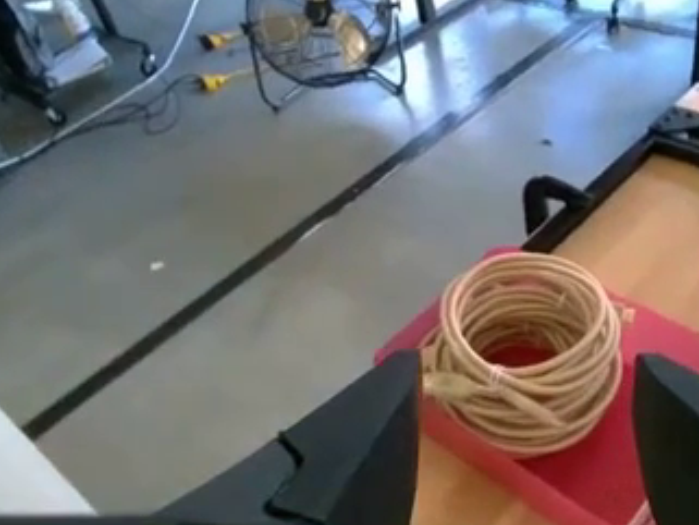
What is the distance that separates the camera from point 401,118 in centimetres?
267.6

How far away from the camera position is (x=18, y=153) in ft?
9.959

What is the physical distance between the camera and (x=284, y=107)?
9.610ft

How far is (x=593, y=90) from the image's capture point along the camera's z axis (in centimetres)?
254.4

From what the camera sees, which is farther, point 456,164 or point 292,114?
point 292,114

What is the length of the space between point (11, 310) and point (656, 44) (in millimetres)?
2511

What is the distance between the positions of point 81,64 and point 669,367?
3529 millimetres

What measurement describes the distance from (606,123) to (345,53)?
106.8 cm

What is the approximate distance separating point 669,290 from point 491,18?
9.177ft

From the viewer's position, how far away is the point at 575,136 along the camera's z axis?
2.351 meters

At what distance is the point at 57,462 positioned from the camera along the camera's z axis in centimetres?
181.5

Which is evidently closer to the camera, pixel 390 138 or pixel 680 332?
pixel 680 332

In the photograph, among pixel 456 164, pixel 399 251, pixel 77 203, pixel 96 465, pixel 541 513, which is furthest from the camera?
pixel 77 203

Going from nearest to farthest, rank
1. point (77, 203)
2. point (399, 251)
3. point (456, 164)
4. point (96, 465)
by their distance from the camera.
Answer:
point (96, 465) < point (399, 251) < point (456, 164) < point (77, 203)

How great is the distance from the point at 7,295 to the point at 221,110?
3.641 ft

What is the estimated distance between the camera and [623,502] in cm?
51.7

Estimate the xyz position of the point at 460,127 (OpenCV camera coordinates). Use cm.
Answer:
(41.1, -49.5, 255.4)

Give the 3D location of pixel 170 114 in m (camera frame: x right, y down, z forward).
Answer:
(-0.725, -0.616, 3.070)

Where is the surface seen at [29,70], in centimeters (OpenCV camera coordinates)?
(-135.3, -82.4, 325.6)

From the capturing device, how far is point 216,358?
6.406ft

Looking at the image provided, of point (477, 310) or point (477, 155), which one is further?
point (477, 155)

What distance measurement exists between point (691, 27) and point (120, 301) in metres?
2.428

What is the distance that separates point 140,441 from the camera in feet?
5.911
